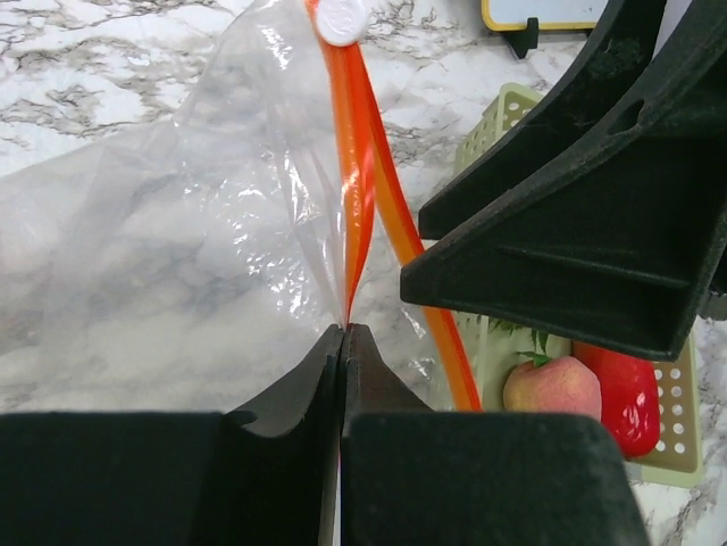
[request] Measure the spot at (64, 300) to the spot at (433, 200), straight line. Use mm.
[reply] 252 mm
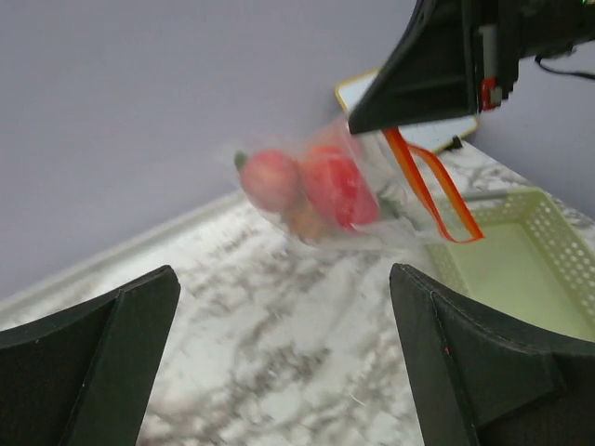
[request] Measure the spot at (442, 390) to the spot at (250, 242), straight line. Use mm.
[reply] 569 mm
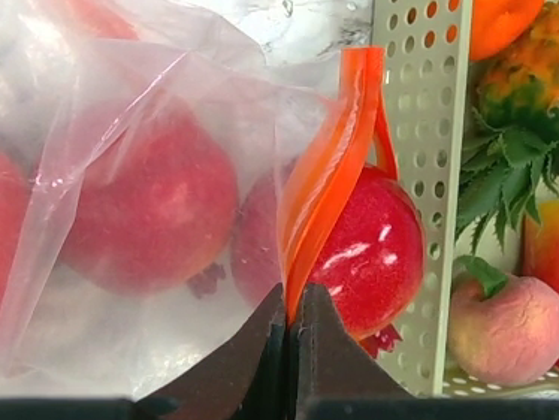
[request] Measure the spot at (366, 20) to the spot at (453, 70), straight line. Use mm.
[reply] 86 mm
